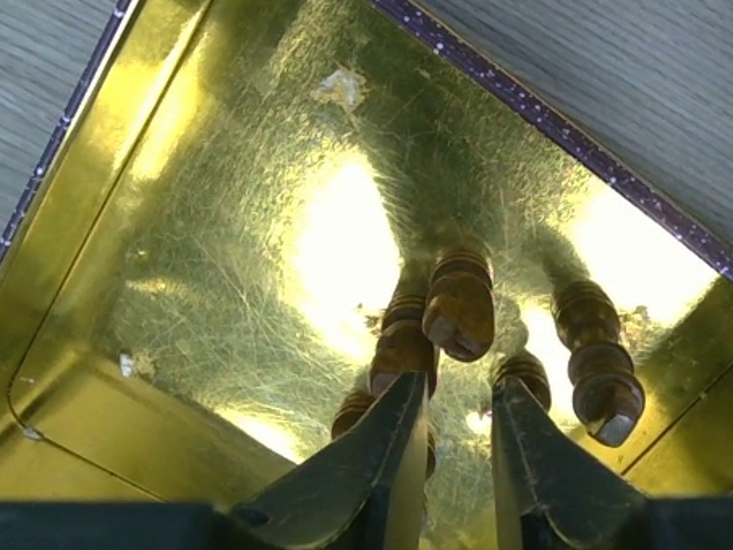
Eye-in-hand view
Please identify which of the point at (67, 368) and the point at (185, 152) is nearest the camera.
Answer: That's the point at (185, 152).
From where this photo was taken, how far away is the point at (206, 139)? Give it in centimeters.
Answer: Estimated at 19cm.
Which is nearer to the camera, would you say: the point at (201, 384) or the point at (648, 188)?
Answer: It's the point at (648, 188).
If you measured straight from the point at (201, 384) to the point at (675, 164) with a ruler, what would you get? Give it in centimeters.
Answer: My estimate is 15cm.
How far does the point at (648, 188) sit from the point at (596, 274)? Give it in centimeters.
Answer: Just about 5cm.
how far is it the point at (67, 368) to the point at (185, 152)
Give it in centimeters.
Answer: 8cm
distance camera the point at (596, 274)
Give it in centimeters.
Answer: Maybe 18cm.
